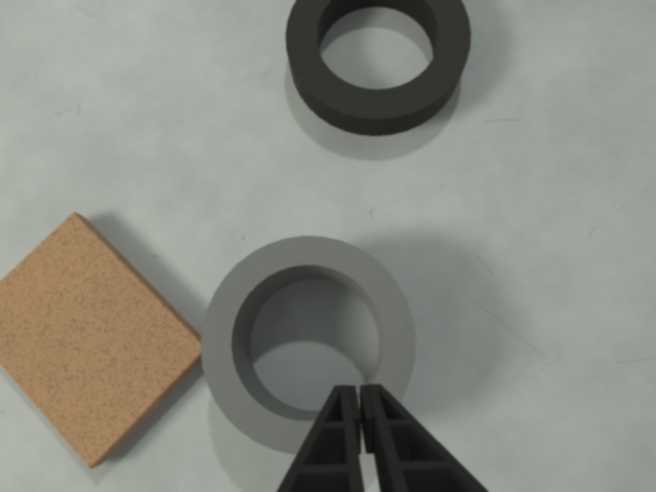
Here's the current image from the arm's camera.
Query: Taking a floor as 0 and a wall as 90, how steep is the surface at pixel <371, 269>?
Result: 0 degrees
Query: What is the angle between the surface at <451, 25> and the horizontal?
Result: 0 degrees
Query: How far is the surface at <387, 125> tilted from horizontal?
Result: 90 degrees
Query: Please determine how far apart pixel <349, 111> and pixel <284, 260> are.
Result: 10.4 cm
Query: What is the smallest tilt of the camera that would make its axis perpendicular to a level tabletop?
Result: 13 degrees
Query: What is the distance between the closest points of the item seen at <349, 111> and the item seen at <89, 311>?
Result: 15.0 cm
